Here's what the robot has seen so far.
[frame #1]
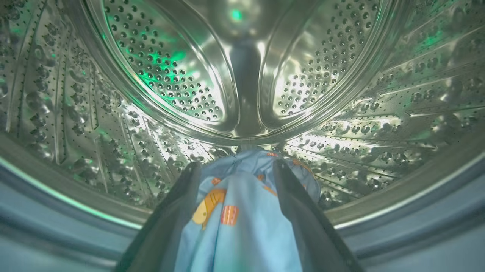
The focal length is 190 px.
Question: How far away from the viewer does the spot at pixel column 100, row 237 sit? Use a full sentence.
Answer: Measured from the camera, the spot at pixel column 100, row 237 is 13 cm away.

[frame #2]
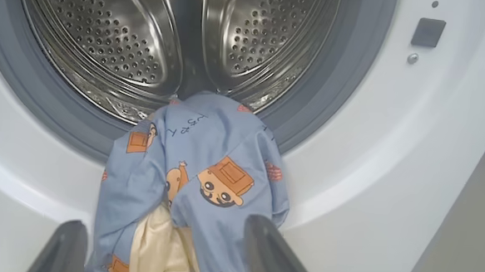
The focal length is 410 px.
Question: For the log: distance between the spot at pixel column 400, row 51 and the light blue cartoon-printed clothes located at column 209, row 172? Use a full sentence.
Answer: The 3D distance between the spot at pixel column 400, row 51 and the light blue cartoon-printed clothes located at column 209, row 172 comes to 19 cm.

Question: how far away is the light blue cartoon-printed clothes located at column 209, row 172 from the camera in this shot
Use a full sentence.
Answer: The camera is separated from the light blue cartoon-printed clothes located at column 209, row 172 by 36 cm.

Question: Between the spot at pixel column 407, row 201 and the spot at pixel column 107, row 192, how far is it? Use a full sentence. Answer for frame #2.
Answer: Taking depth into account, the spot at pixel column 107, row 192 and the spot at pixel column 407, row 201 are 30 cm apart.

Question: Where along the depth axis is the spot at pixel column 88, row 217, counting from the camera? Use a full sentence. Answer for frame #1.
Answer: Looking through the camera, the spot at pixel column 88, row 217 is about 13 cm away.

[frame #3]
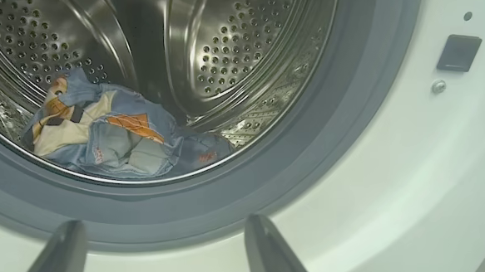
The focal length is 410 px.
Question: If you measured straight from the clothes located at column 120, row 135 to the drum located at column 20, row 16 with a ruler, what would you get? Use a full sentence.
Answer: The distance of the clothes located at column 120, row 135 from the drum located at column 20, row 16 is about 32 cm.

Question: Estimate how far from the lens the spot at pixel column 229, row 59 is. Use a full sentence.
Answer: The spot at pixel column 229, row 59 has a depth from the camera of 62 cm.

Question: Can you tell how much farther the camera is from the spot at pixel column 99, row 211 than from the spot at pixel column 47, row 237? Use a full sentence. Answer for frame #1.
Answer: With the spot at pixel column 47, row 237 set to zero depth, the spot at pixel column 99, row 211 sits at 3 cm.

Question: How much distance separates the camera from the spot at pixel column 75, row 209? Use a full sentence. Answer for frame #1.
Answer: The distance from the camera to the spot at pixel column 75, row 209 comes out to 13 cm.

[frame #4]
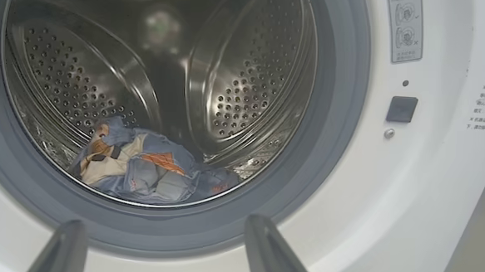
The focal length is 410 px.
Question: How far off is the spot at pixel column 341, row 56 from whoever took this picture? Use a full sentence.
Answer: The distance from the camera to the spot at pixel column 341, row 56 is 34 cm.

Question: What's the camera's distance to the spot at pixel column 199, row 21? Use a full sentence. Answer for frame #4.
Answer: Looking through the camera, the spot at pixel column 199, row 21 is about 65 cm away.

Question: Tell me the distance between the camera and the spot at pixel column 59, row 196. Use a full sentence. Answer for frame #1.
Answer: Along the camera's viewing axis, the spot at pixel column 59, row 196 is 13 cm out.

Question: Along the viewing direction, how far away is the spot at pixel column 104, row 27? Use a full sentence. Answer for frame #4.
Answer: The distance between the lens and the spot at pixel column 104, row 27 is 63 cm.

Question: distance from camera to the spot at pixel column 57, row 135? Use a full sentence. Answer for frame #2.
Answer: Measured from the camera, the spot at pixel column 57, row 135 is 36 cm away.

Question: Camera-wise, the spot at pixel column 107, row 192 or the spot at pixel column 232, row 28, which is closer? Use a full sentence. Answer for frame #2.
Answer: The nearer to the camera, of the spot at pixel column 107, row 192 and the spot at pixel column 232, row 28, is the spot at pixel column 107, row 192.

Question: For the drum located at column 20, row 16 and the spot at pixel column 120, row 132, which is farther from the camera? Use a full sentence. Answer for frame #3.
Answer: Of the drum located at column 20, row 16 and the spot at pixel column 120, row 132, the more distant from the viewpoint is the drum located at column 20, row 16.

